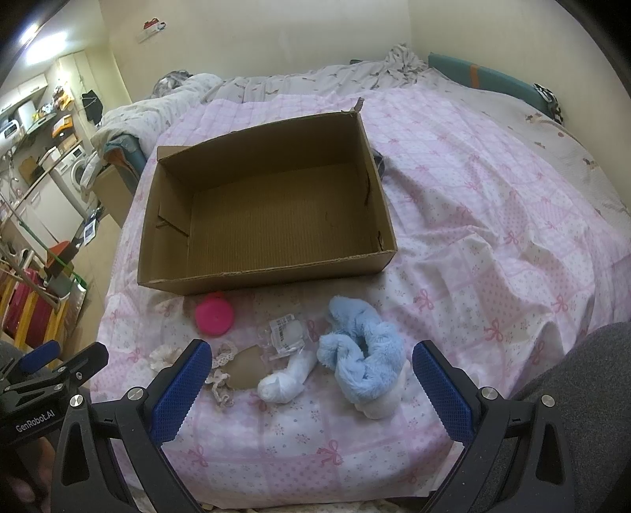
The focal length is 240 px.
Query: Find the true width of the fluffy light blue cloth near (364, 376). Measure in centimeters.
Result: That'd be about 6.5 cm.
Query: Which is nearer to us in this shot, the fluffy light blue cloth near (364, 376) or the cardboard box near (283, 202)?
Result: The fluffy light blue cloth is in front.
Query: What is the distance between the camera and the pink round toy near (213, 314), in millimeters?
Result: Close to 250 mm.
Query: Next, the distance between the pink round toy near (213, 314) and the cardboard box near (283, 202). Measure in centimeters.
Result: It's about 18.2 cm.
